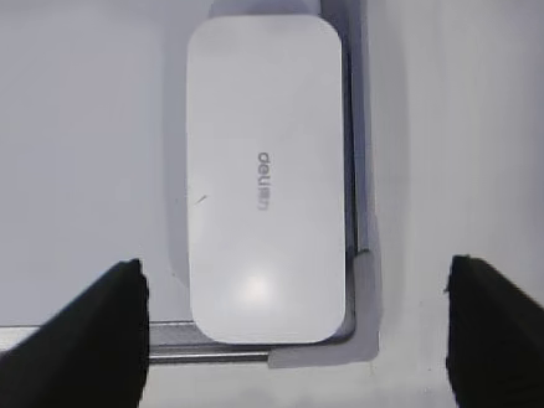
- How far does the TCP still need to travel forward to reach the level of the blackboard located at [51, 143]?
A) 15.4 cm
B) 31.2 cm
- A
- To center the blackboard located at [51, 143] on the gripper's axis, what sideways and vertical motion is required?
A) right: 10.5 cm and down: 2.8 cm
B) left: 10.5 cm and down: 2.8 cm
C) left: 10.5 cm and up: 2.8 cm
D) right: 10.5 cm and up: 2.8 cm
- B
